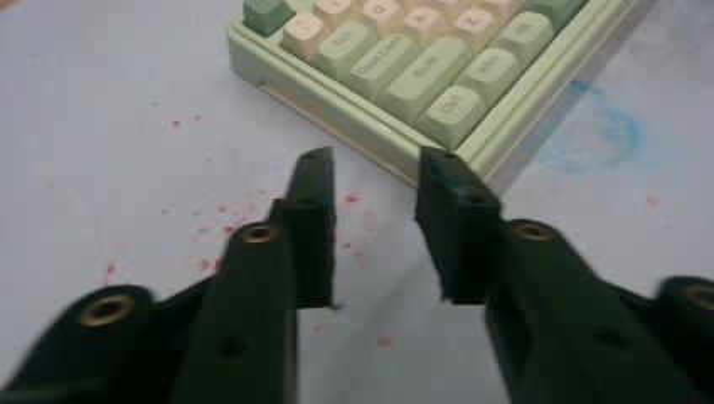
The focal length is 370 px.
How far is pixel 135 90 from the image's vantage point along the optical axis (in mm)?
213

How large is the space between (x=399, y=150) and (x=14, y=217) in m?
0.194

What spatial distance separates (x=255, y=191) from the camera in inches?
6.48

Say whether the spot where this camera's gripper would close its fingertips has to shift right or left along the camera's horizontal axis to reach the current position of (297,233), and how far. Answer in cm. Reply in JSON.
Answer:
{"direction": "left", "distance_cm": 1.8}

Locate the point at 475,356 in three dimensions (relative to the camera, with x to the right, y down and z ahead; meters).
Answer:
(0.039, 0.050, 0.119)

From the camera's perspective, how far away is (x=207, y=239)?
15.7 cm

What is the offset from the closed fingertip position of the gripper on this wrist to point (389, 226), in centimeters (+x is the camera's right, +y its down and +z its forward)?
(0.8, 1.4, 3.8)

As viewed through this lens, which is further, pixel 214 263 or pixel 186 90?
pixel 186 90

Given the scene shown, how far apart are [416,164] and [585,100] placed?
0.084 m

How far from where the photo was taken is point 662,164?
0.138 metres

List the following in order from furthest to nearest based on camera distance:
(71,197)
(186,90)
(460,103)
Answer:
1. (186,90)
2. (71,197)
3. (460,103)

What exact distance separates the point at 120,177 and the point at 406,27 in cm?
15.5

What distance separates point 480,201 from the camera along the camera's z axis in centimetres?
8.1

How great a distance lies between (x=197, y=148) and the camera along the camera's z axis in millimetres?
183

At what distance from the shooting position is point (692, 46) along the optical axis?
159mm

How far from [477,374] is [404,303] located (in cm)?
3.2

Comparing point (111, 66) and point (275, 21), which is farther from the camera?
point (111, 66)

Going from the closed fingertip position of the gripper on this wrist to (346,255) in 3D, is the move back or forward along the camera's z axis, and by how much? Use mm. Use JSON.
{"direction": "forward", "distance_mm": 36}

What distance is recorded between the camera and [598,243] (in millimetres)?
129

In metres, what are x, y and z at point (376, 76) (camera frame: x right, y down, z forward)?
(0.007, -0.049, 0.142)

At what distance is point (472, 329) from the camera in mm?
123

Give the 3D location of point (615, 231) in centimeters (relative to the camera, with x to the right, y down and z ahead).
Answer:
(9.2, 1.0, 13.0)

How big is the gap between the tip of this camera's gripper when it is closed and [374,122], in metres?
0.044

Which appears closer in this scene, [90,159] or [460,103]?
[460,103]

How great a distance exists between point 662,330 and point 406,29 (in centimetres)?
13.5

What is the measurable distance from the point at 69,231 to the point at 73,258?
16 millimetres

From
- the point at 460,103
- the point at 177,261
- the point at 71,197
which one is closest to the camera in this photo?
the point at 460,103
